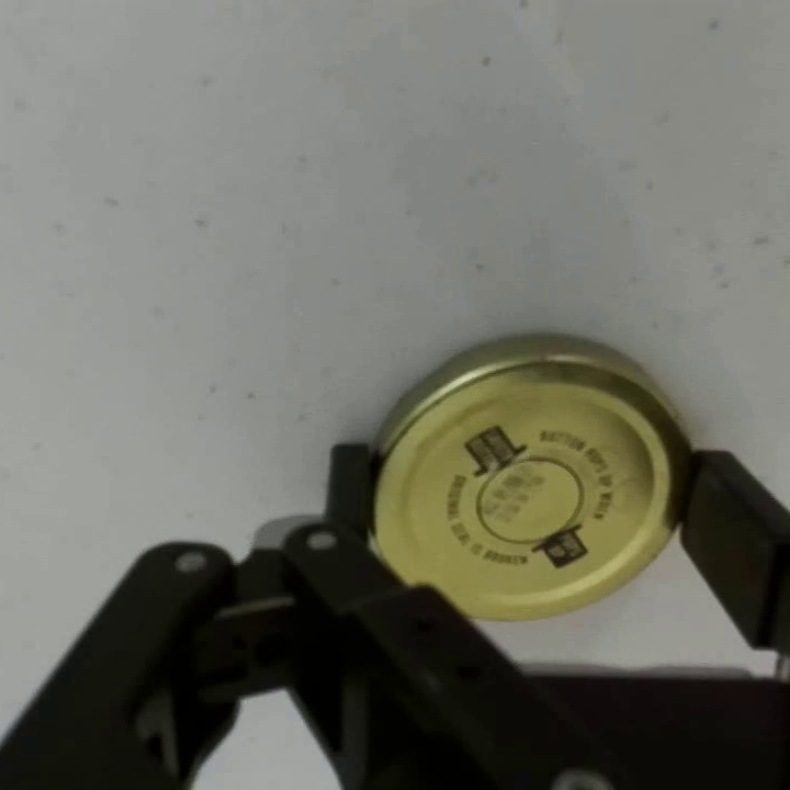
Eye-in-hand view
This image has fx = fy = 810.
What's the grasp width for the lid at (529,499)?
6.1 cm
